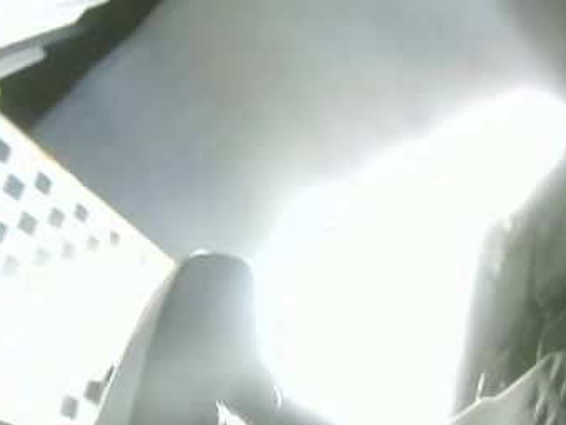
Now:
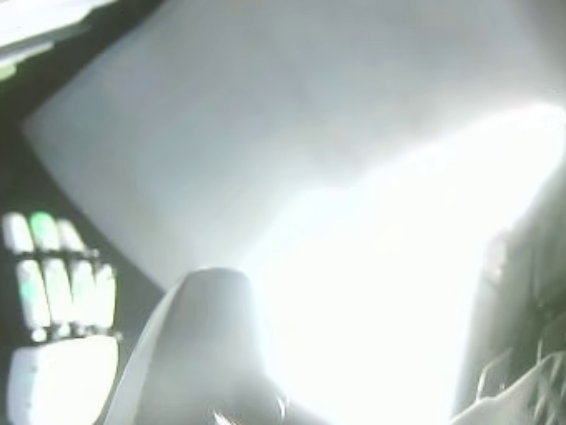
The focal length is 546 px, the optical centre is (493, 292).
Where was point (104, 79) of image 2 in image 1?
[100, 89]
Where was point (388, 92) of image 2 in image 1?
[379, 88]
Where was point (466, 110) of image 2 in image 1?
[457, 102]
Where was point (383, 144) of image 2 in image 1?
[376, 140]
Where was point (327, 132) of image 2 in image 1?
[320, 131]
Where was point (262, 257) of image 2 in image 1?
[261, 261]
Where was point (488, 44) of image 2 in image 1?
[475, 34]
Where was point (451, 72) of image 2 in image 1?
[440, 64]
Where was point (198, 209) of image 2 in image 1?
[197, 215]
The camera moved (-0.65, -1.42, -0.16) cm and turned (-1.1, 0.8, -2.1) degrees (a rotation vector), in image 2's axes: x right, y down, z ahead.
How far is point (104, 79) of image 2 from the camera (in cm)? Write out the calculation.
Match in image 1: (100, 89)
Lens distortion: small
Without the rotation = (100, 89) rotated by (1.1, -0.8, 2.1) degrees = (93, 60)
Parallax in y = 60 - 79 = -19 px
Pixels from centre = 60 - 292 = -232 px
Depth = (focal length × move down - pixels from centre × move ahead) / parallax = (546 × (-1.42) - (-232) × (-0.16)) / (-19) = (-775.32 - 37.12) / (-19) = -812.44 / (-19) = 42.8 cm
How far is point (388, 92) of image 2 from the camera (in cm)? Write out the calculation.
Match in image 1: (379, 88)
Lens distortion: small
Without the rotation = (379, 88) rotated by (1.1, -0.8, 2.1) degrees = (378, 71)
Parallax in y = 71 - 92 = -21 px
Pixels from centre = 71 - 292 = -221 px
Depth = (focal length × move down - pixels from centre × move ahead) / parallax = (546 × (-1.42) - (-221) × (-0.16)) / (-21) = (-775.32 - 35.36) / (-21) = -810.68 / (-21) = 38.6 cm
